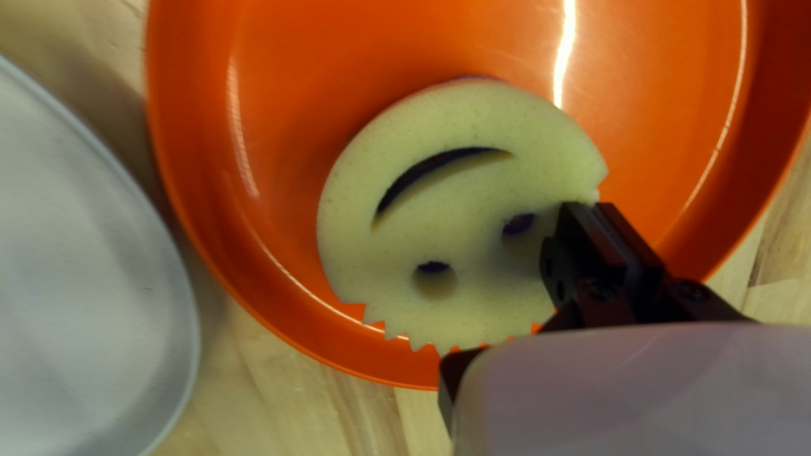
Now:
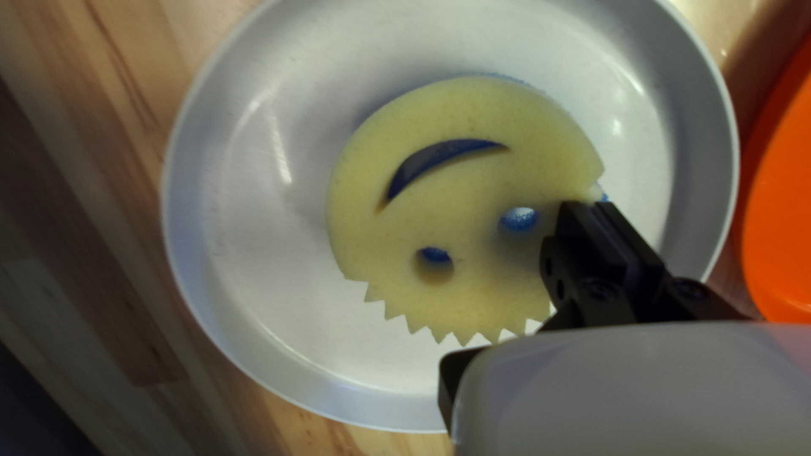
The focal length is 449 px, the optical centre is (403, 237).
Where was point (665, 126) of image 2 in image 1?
[78, 137]
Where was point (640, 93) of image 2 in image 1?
[16, 96]
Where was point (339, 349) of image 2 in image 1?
out of view
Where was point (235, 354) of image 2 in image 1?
out of view
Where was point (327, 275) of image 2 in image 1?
out of view
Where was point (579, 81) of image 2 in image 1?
out of view
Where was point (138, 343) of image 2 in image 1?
out of view
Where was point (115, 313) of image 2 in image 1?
out of view
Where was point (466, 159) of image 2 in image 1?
moved
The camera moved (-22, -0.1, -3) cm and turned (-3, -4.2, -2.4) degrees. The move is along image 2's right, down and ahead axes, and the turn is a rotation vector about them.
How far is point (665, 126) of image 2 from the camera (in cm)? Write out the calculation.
In image 1: (78, 137)
Lens distortion: small
With the camera's turn undone = (78, 137) rotated by (3, 4.2, 2.4) degrees = (126, 105)
Shift in x = 126 − 665 = -539 px
Pixels from centre = 126 − 403 = -277 px
Depth = (focal length × move right − pixels from centre × move ahead) / shift = (449 × (-22) − (-277) × (-3)) / (-539) = (-9878 − 831) / (-539) = -10709 / (-539) = 19.9 cm
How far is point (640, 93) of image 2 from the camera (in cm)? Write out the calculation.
In image 1: (16, 96)
Lens distortion: small
With the camera's turn undone = (16, 96) rotated by (3, 4.2, 2.4) degrees = (70, 64)
Shift in x = 70 − 640 = -570 px
Pixels from centre = 70 − 403 = -333 px
Depth = (focal length × move right − pixels from centre × move ahead) / shift = (449 × (-22) − (-333) × (-3)) / (-570) = (-9878 − 999) / (-570) = -10877 / (-570) = 19.1 cm
